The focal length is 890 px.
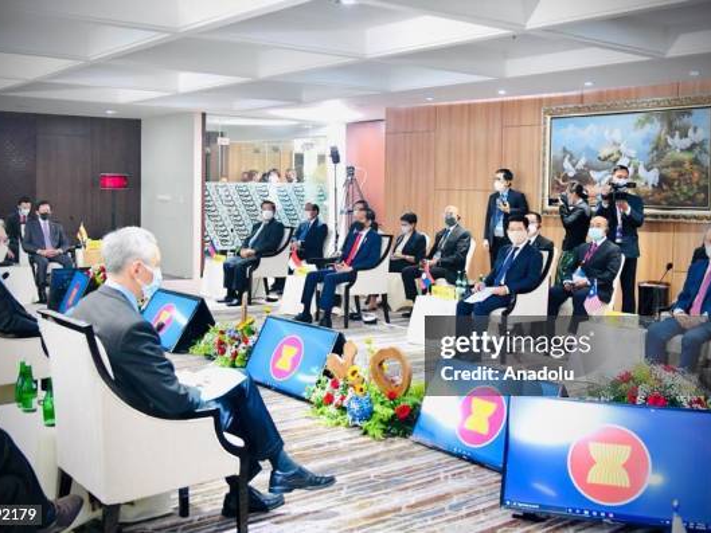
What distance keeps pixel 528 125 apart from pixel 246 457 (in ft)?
29.9

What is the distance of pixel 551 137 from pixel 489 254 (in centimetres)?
180

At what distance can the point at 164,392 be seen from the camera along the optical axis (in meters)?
3.87

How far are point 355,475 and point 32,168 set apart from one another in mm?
13279

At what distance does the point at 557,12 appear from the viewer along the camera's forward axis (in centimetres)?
697

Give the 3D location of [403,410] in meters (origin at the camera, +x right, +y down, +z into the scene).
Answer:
(0.33, 0.98, 6.07)

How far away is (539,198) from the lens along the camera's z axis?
12131 mm

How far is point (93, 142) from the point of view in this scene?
17.1m

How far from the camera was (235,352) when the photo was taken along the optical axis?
7940mm

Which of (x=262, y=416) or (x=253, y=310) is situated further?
(x=253, y=310)

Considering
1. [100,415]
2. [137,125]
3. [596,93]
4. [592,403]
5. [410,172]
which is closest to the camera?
[100,415]

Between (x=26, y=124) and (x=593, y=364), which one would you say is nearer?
(x=593, y=364)

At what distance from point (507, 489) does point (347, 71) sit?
7.71 meters

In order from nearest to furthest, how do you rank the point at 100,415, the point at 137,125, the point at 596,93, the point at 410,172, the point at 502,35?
the point at 100,415 → the point at 502,35 → the point at 596,93 → the point at 410,172 → the point at 137,125

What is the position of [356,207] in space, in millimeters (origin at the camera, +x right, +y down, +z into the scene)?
(18, -783, 11844)

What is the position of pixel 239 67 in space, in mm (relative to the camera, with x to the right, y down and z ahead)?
(-1340, -2306, 10360)

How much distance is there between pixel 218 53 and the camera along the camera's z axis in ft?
33.1

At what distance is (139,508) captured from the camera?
4.50m

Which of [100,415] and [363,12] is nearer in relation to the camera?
[100,415]

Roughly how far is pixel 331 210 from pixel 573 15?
415 inches

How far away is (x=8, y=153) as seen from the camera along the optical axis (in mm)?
16482

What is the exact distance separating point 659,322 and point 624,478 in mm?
3672

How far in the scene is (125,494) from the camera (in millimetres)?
3803
